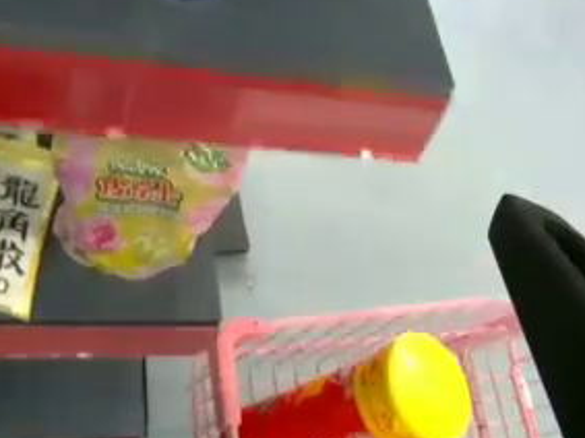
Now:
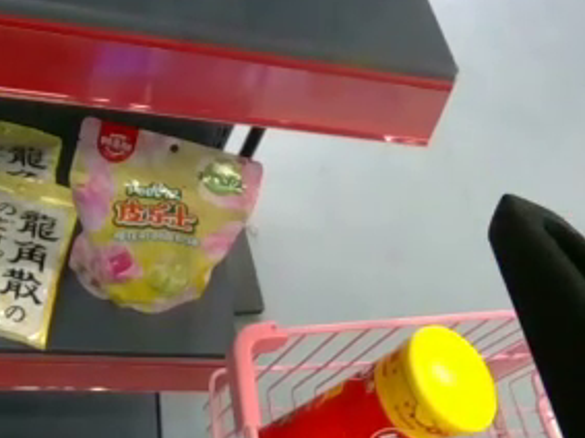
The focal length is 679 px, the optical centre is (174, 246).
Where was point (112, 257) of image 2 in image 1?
[96, 228]
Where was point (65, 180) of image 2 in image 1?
[46, 145]
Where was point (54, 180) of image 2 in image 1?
[36, 143]
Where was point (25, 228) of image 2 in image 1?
[7, 194]
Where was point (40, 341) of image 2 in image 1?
[24, 312]
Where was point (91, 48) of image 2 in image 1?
[67, 74]
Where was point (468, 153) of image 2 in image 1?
[461, 86]
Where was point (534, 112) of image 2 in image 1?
[531, 41]
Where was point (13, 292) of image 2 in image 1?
out of view
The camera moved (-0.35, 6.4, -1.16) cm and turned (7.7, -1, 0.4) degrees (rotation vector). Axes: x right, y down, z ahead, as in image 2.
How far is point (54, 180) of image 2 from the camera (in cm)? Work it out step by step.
Match in image 1: (36, 143)
Lens distortion: small
Without the rotation = (36, 143) rotated by (-7.7, 1, -0.4) degrees = (49, 236)
Parallax in y = 236 - 180 = 56 px
Pixels from centre = 236 - 246 = -10 px
Depth = (focal length * move down - pixels from centre * move ahead) / parallax = (679 * 6.4 - (-10) * (-1.16)) / 56 = (4345.6 - 11.6) / 56 = 4334 / 56 = 77.4 cm
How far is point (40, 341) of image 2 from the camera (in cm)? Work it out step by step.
Match in image 1: (24, 312)
Lens distortion: small
Without the rotation = (24, 312) rotated by (-7.7, 1, -0.4) degrees = (34, 407)
Parallax in y = 407 - 341 = 66 px
Pixels from centre = 407 - 246 = 161 px
Depth = (focal length * move down - pixels from centre * move ahead) / parallax = (679 * 6.4 - 161 * (-1.16)) / 66 = (4345.6 - (-186.76)) / 66 = 4532.36 / 66 = 68.7 cm
